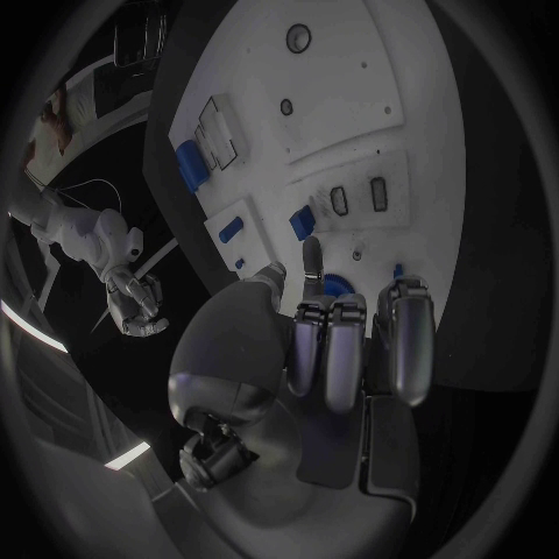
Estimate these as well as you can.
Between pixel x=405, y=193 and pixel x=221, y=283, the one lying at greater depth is pixel x=221, y=283.
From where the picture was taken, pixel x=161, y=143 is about 26 centimetres away.
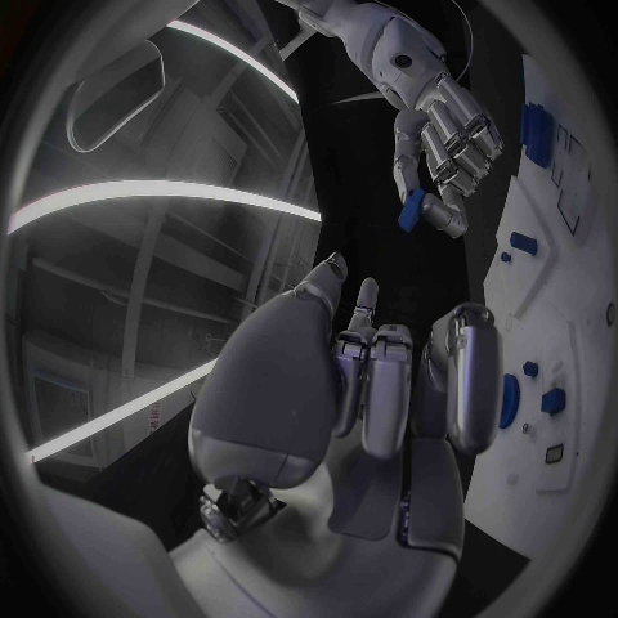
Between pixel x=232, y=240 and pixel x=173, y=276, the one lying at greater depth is pixel x=232, y=240.
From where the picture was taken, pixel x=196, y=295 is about 224 centimetres away.
